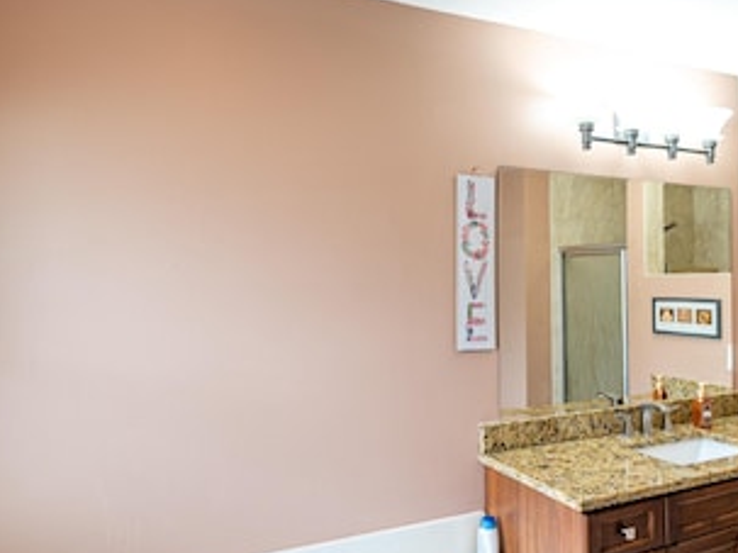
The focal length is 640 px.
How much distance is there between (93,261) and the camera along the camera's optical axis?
6.18 ft

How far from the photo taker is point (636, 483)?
1793 mm

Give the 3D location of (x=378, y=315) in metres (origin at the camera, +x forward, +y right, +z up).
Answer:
(2.13, 0.05, -0.13)

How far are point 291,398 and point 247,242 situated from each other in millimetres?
490

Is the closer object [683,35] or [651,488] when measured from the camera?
[651,488]

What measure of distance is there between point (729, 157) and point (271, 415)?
2223 millimetres

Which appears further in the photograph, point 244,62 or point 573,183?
point 573,183

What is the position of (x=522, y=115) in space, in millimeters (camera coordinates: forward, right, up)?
(2313, 578, 593)

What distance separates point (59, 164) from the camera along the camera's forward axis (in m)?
1.86

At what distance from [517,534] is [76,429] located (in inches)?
52.2

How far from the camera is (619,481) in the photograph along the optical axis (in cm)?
183

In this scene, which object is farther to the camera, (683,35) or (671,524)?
(683,35)

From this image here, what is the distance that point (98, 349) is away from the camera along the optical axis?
6.18 ft

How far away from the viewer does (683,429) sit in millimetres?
2419

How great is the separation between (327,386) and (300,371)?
10cm

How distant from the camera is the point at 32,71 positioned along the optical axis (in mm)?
1840

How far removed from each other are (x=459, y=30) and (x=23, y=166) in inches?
54.4

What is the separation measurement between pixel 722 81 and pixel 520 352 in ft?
5.25

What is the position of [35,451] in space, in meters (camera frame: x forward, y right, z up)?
(1.84, -0.83, -0.45)

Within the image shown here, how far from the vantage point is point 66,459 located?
1.86 meters

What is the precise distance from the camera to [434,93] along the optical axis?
7.21 feet
